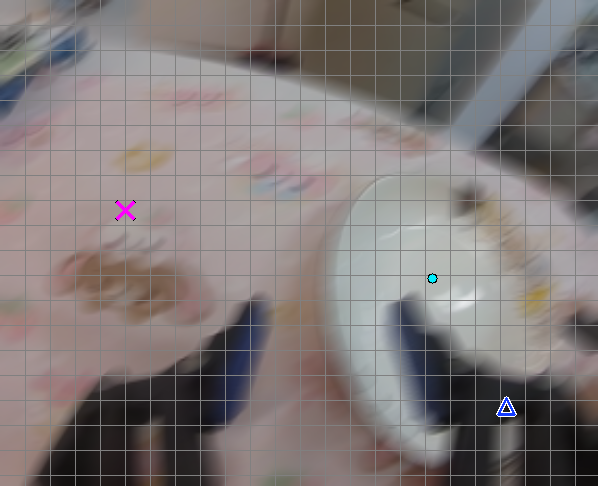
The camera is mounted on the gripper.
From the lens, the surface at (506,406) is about 6 centimetres away.
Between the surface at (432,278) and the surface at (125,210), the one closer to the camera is the surface at (125,210).
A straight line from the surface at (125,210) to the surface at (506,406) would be 21 centimetres long.
